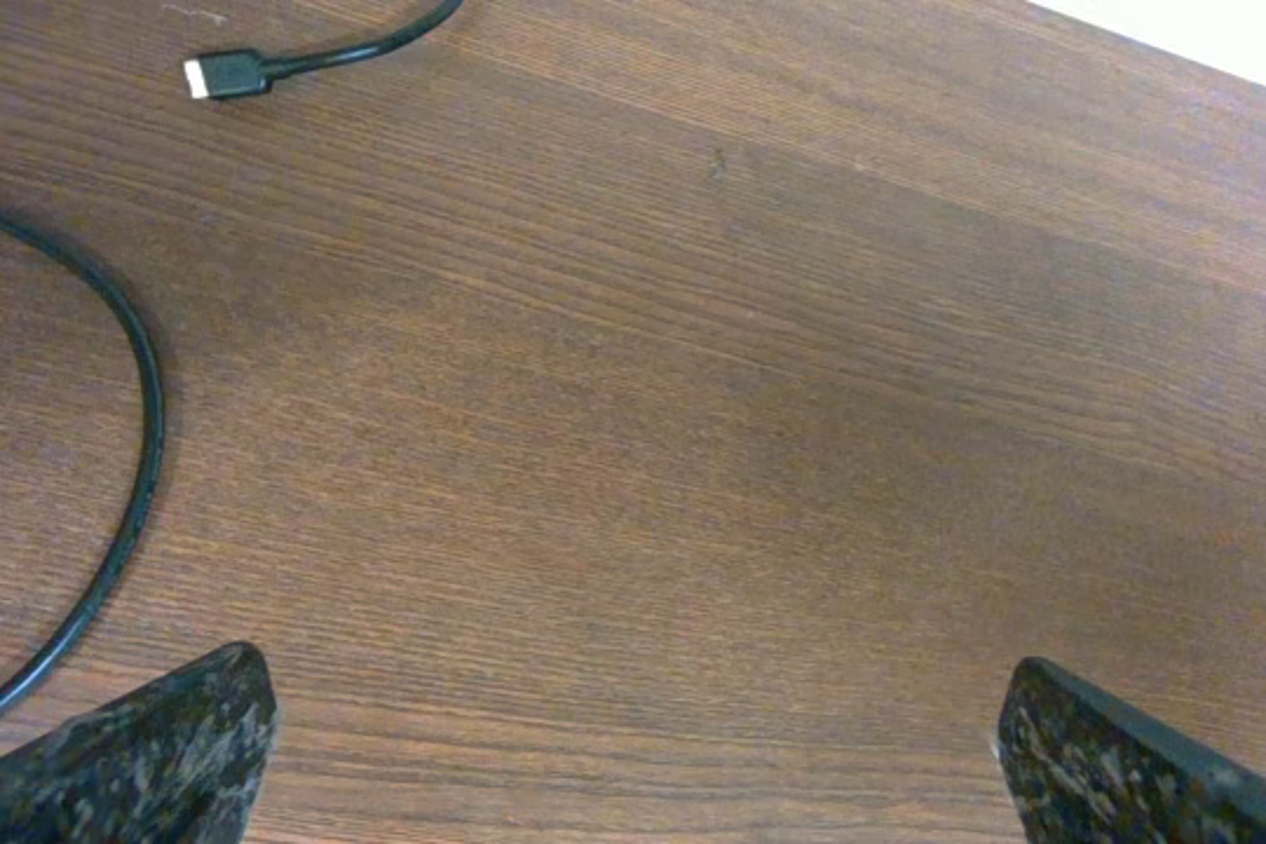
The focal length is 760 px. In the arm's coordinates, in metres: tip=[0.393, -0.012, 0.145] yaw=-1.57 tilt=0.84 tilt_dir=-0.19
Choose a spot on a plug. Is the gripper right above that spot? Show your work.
Plug: at (226, 73)
Spot straight below the gripper: (543, 705)
Offset right in the picture ≈ -0.128 m
Offset up in the picture ≈ 0.210 m
Picture right, in the arm's axes = (cos(yaw), sin(yaw)) = (cos(-1.57), sin(-1.57)) = (0.001, -1.000)
Picture up, in the arm's axes = (-sin(yaw), cos(yaw)) = (1.000, 0.001)
Move = offset right * picture right + offset up * picture up = -0.128 * (0.001, -1.000) + 0.210 * (1.000, 0.001) = (0.210, 0.128) m
New position = tip + move = (0.393, -0.012) + (0.210, 0.128) = (0.603, 0.116) m
Distance to move = sqrt(0.210^2 + 0.128^2) = 0.246 m
Lined up (within 0.02 m)? 0.246 >= 0.02, so no
